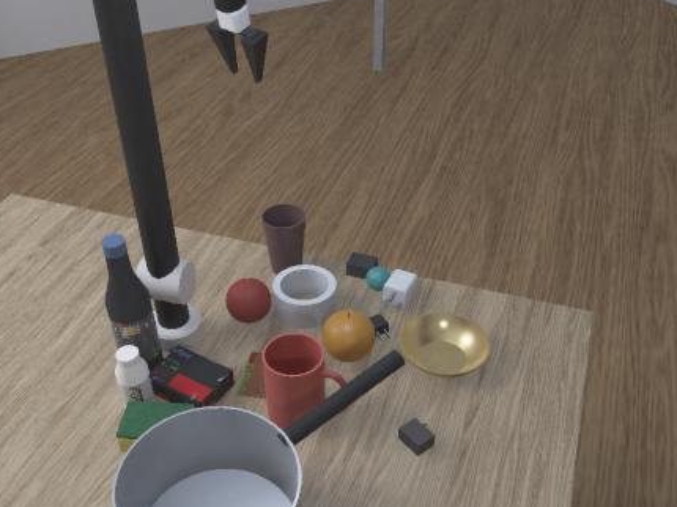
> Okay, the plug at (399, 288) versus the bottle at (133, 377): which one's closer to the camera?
bottle
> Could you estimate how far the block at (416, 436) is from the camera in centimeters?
89.9
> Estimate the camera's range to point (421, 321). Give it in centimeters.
106.1
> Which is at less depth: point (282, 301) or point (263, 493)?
point (263, 493)
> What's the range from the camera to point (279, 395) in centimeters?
88.3
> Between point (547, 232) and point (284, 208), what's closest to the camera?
point (284, 208)
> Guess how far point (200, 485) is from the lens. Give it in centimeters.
85.6
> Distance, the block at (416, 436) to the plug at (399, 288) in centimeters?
27.5
